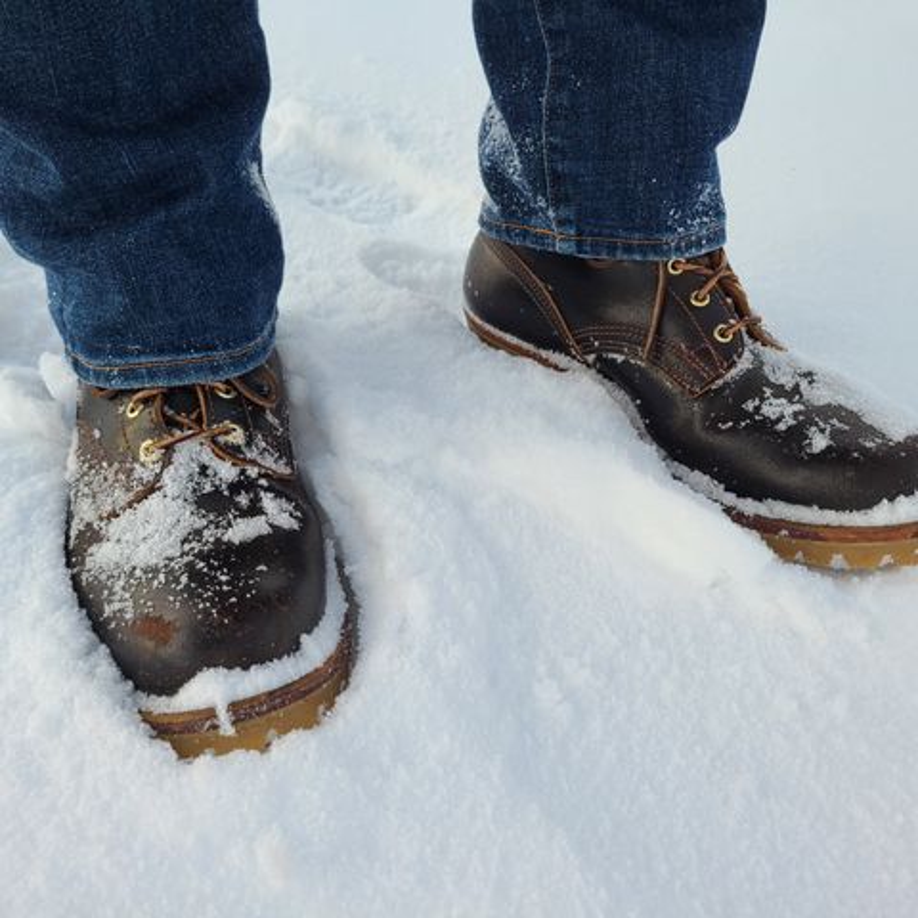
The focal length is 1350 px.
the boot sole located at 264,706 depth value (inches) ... 27.2
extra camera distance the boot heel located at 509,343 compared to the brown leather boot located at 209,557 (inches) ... 7.3
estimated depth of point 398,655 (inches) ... 28.7
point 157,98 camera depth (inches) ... 26.8
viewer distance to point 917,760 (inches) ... 28.2
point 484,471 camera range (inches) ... 32.5
